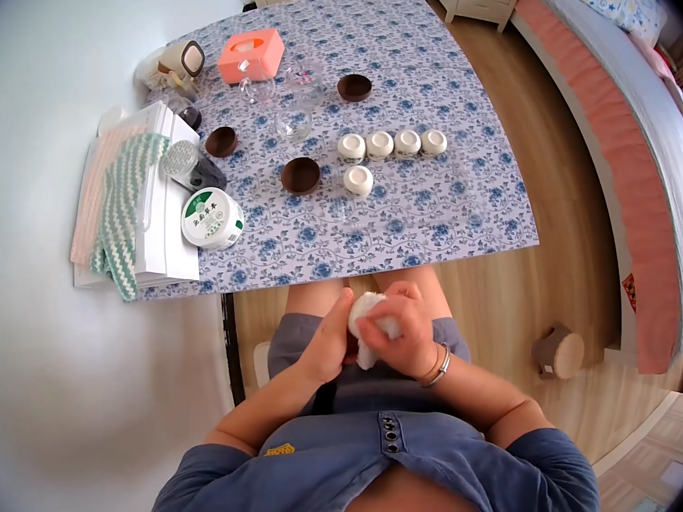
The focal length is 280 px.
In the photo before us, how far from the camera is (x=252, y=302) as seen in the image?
1.003 m

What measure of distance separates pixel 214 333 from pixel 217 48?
0.886 m

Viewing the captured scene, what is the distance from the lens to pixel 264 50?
0.406m

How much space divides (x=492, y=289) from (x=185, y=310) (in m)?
1.085

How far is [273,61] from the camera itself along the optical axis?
0.442 meters

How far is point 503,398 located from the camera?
266 millimetres

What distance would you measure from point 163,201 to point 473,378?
488mm

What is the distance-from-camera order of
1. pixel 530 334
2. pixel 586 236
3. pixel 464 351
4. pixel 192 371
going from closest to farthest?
pixel 464 351 → pixel 192 371 → pixel 530 334 → pixel 586 236

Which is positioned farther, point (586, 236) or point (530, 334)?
point (586, 236)

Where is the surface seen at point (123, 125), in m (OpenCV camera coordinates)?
(-0.372, -0.227, 0.321)

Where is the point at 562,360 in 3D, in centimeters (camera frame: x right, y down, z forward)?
(90.4, 41.9, 78.5)

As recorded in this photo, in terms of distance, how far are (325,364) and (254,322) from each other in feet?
2.740

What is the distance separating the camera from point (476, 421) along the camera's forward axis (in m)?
0.275

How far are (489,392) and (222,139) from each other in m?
0.566

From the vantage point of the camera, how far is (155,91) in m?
0.500

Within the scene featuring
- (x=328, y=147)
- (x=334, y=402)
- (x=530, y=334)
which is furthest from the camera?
(x=530, y=334)

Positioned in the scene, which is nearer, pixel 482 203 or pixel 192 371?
pixel 482 203

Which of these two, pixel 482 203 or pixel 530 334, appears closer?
pixel 482 203

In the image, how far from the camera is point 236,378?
94.1cm

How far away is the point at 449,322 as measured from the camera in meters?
0.409

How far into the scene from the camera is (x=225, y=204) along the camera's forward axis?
38.2 cm

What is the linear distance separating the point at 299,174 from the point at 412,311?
0.279 metres

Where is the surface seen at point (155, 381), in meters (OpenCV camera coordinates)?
(-0.448, 0.308, 0.504)
